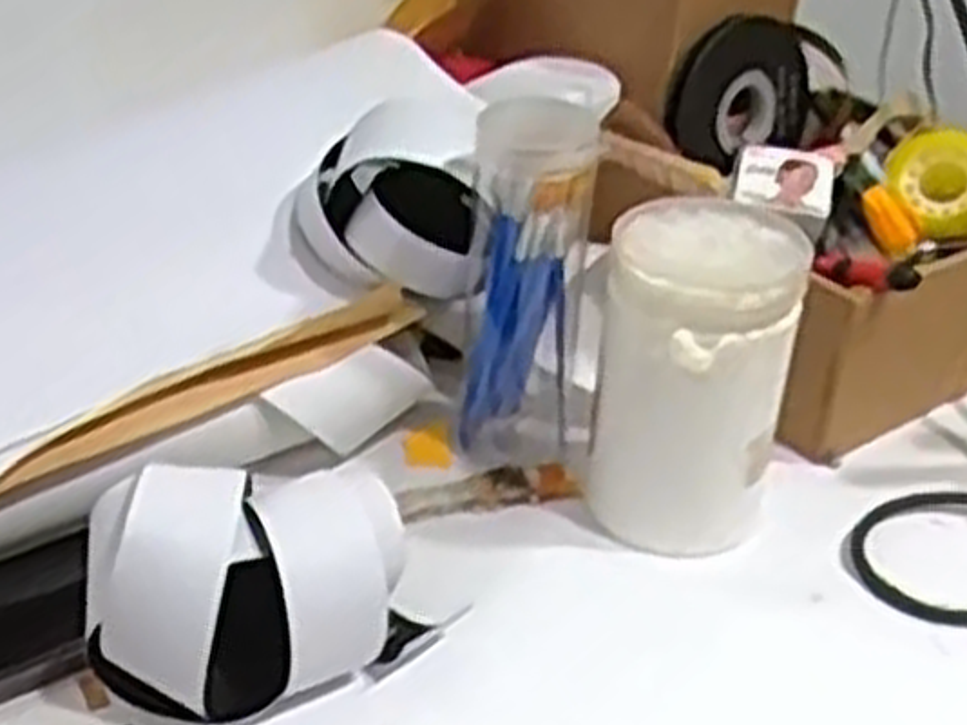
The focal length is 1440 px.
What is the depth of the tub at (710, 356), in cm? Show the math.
Endpoints: (725, 198), (651, 552)
Real size ≈ 16.6 cm
Size in pixels = √((725 − 651)² + (552 − 198)²) = 362 px
Depth = focal length × real size / size in pixels = 1440 × 16.6 / 362 = 66.0 cm
